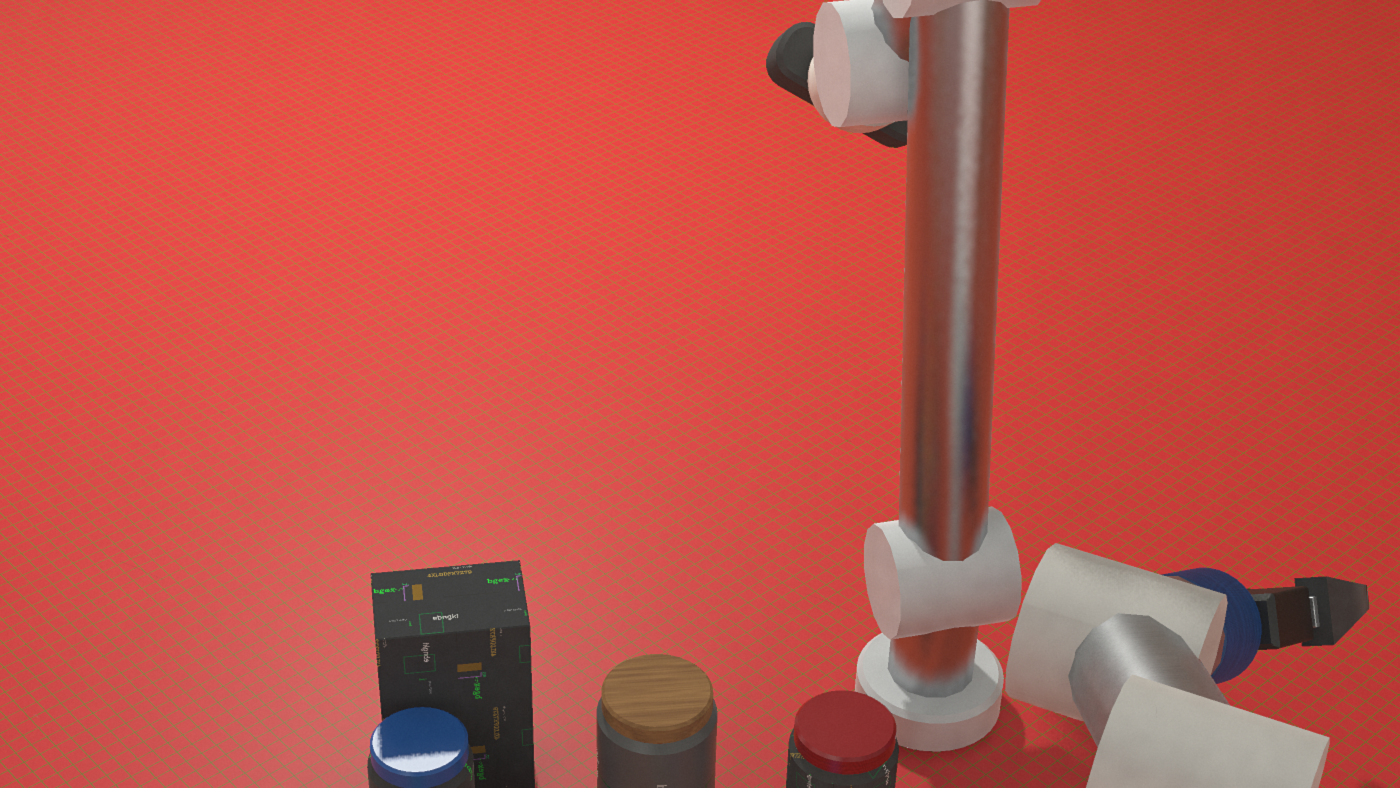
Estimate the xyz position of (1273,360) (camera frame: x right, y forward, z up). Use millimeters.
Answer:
(517, 1994, 30)

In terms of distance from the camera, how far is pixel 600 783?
4.807 feet

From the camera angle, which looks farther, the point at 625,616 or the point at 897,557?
the point at 625,616

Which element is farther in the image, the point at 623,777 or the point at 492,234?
the point at 492,234

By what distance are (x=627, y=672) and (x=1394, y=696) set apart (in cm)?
59.3

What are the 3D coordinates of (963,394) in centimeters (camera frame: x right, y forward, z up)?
(17.3, 145.2, 0.0)

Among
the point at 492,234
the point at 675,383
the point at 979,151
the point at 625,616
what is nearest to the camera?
the point at 979,151

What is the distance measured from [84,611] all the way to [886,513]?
63.4cm

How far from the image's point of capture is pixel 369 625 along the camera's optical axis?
5.491 ft

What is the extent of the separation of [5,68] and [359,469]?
2.779 ft

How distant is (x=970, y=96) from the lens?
136.3cm

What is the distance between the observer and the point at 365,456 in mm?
1846

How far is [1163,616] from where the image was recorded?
1259mm

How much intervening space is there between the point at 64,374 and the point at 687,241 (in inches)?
23.44

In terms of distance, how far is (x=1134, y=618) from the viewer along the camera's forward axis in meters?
1.258

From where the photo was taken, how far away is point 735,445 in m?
1.871

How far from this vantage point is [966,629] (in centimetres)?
154.3
